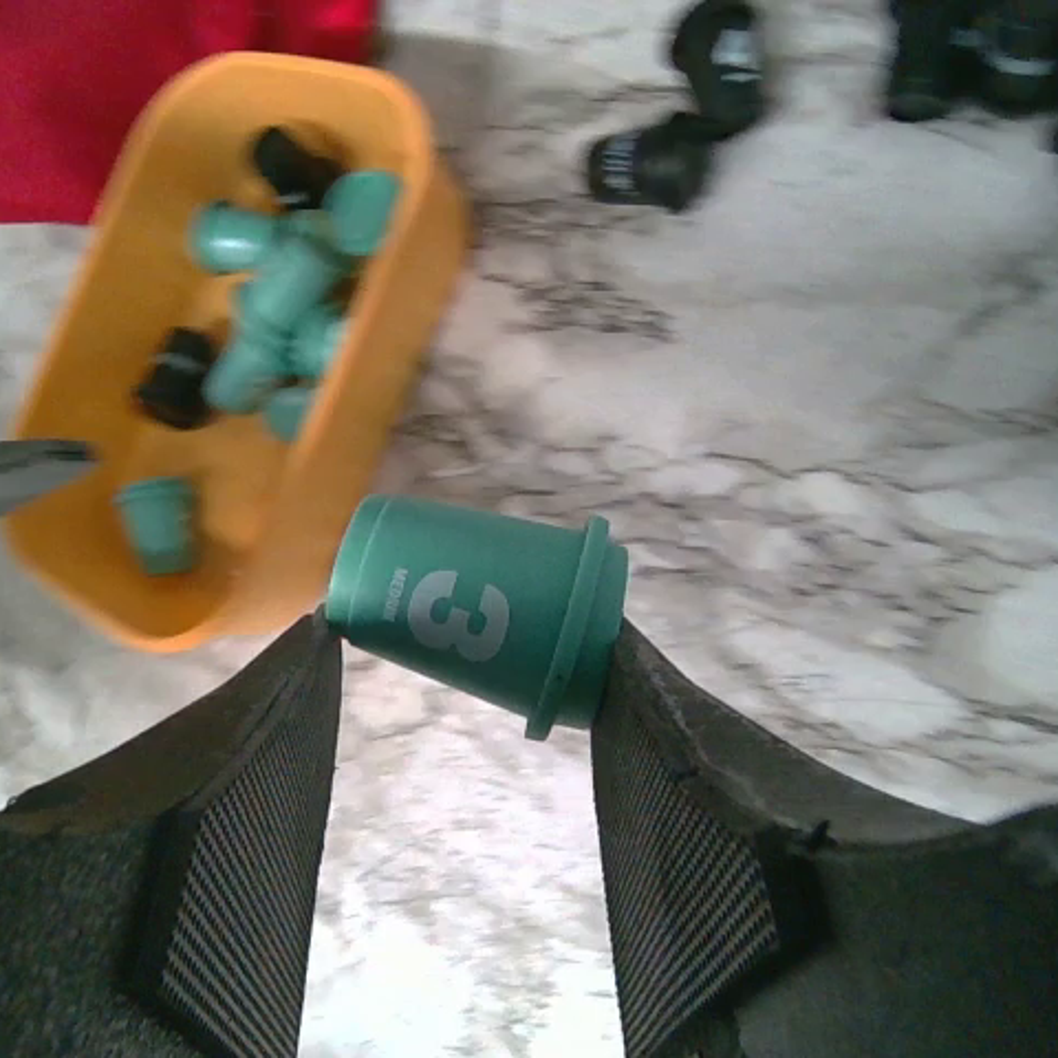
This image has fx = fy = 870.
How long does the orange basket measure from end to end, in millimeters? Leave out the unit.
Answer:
240
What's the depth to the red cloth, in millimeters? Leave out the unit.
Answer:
420
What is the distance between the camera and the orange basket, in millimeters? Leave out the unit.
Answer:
315
